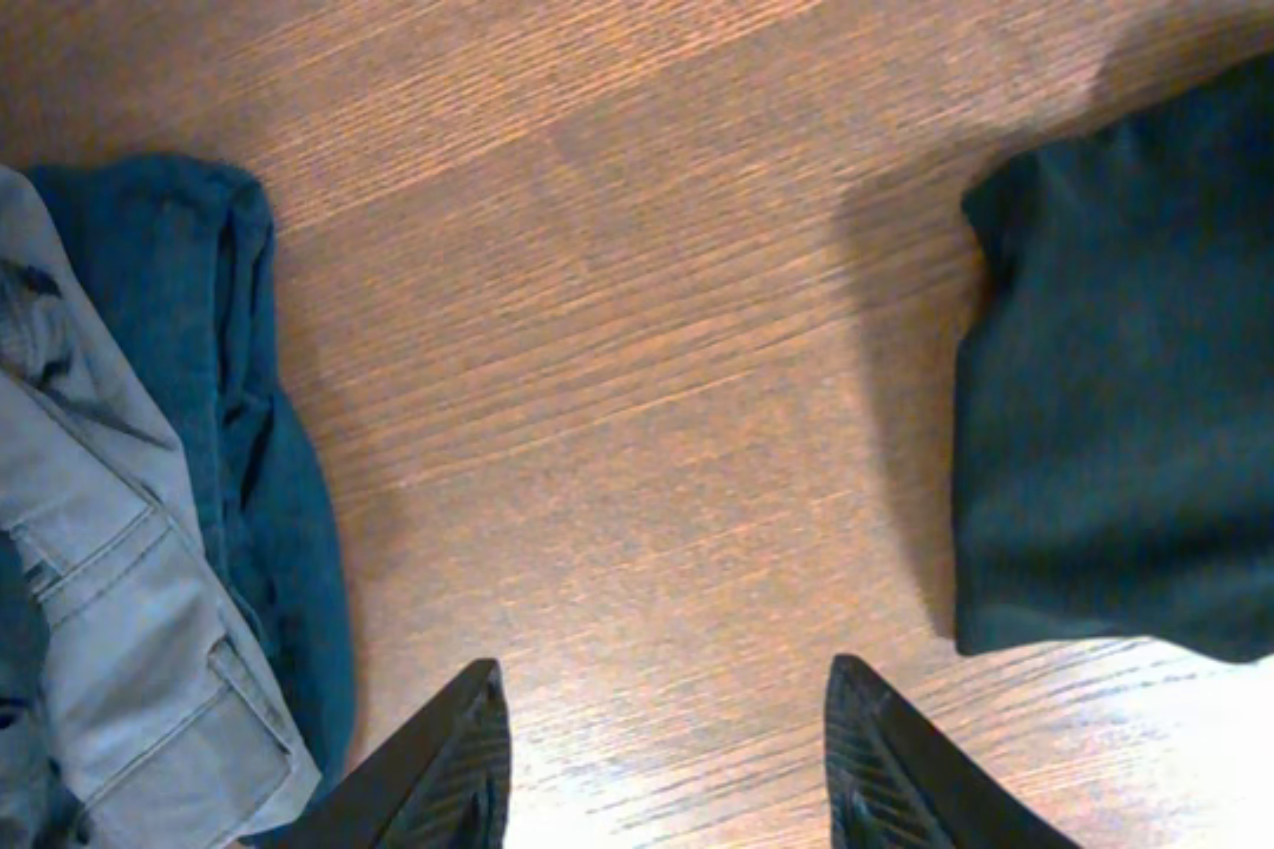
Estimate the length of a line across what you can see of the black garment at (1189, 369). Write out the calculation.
Real span: about 18.3 cm
Opposite edges: (1189, 93), (1189, 645)
Apparent span = 645 - 93 = 552 px
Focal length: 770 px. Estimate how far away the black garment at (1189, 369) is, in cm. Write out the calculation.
Distance from the camera = focal length * real span / apparent span = 770 * 18.3 / 552 = 25.5 cm
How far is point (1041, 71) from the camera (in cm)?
24.4
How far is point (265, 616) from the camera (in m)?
0.290
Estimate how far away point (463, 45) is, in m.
0.262
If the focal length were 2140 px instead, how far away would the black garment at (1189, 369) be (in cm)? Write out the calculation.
Distance from the camera = focal length * real span / apparent span = 2140 * 18.3 / 552 = 70.9 cm
